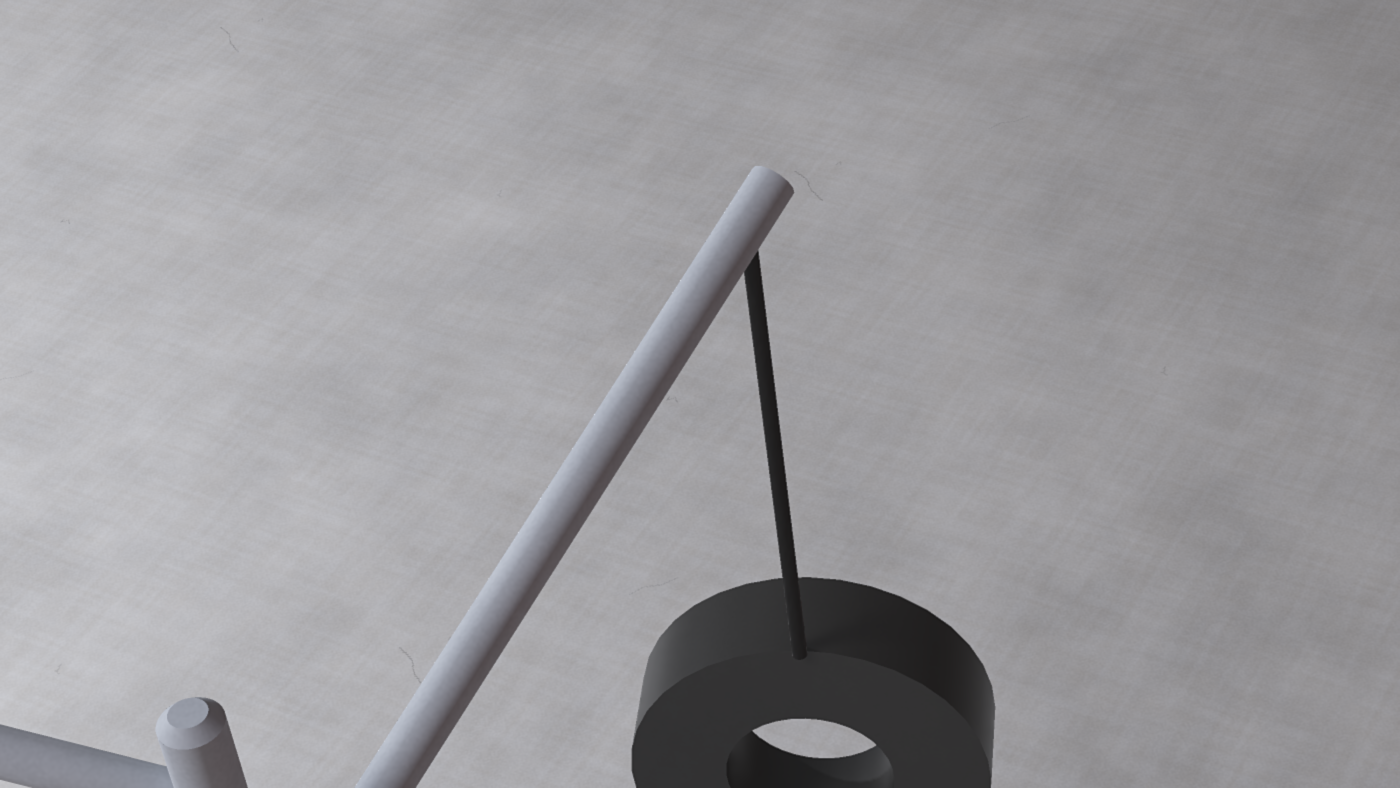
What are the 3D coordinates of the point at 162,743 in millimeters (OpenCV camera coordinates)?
(-73, 48, 419)

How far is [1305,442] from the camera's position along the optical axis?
936 mm

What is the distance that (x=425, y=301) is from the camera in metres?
1.034

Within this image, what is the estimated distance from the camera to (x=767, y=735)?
869 millimetres

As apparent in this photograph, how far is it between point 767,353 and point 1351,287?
1.691 ft

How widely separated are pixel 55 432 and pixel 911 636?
0.501 meters

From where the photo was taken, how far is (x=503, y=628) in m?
0.471

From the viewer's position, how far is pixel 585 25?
114.8 centimetres

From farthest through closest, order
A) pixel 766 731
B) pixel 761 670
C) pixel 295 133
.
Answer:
pixel 295 133, pixel 766 731, pixel 761 670

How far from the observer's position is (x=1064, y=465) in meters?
0.940

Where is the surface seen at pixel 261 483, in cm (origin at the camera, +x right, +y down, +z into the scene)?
(-13.9, 2.8, 97.3)

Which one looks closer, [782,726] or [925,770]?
[925,770]

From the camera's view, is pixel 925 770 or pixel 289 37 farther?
pixel 289 37

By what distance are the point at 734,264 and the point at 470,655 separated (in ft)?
0.249

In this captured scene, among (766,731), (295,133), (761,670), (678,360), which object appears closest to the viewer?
(678,360)

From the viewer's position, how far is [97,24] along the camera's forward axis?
118.5 cm

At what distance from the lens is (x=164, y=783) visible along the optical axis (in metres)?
0.429

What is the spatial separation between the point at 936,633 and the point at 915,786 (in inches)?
1.20

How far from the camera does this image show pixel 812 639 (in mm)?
563

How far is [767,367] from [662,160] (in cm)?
57.1

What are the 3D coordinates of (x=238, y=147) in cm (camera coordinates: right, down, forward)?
(-16.7, -8.9, 111.3)

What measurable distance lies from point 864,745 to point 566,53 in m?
0.366
